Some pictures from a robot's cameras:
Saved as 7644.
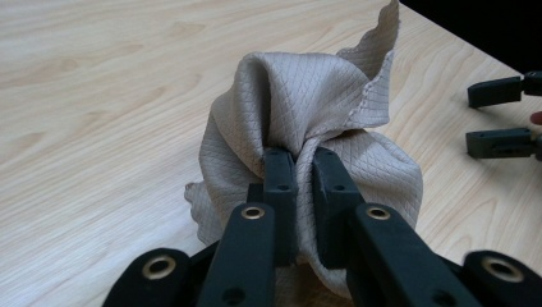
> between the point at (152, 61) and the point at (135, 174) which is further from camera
the point at (152, 61)
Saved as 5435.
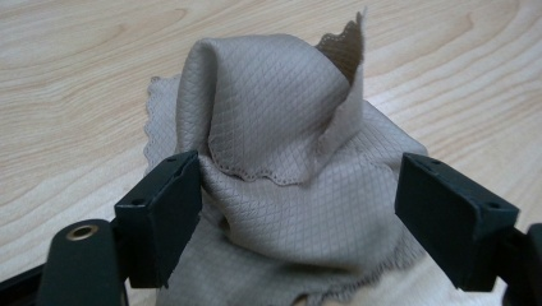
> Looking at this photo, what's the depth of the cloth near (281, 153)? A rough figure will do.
11 centimeters
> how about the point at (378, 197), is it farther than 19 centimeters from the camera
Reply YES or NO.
NO
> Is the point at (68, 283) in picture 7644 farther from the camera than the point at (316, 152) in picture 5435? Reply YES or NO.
YES
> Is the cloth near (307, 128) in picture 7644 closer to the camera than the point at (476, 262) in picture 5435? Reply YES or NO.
NO
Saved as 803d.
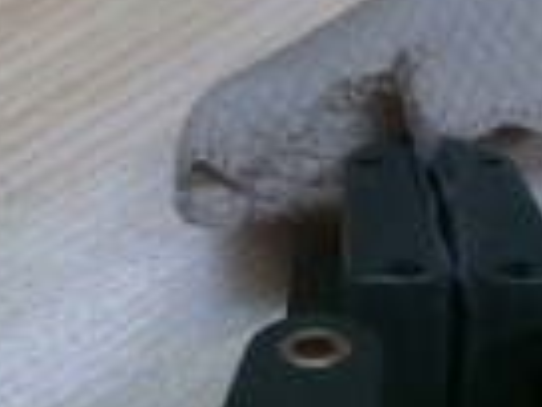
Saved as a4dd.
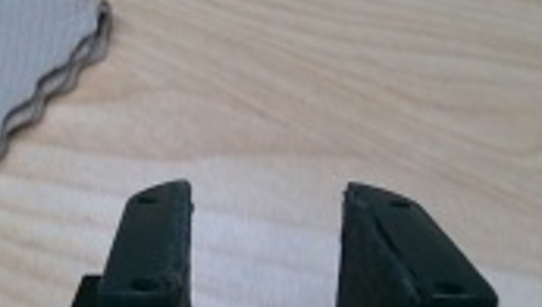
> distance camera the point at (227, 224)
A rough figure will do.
15 centimeters
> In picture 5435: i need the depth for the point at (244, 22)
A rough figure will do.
19 centimeters
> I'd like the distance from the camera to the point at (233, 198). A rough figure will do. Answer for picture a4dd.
16 centimeters
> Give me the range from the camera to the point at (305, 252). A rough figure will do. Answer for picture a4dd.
15 centimeters
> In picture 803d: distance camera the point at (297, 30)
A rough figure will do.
14 centimeters
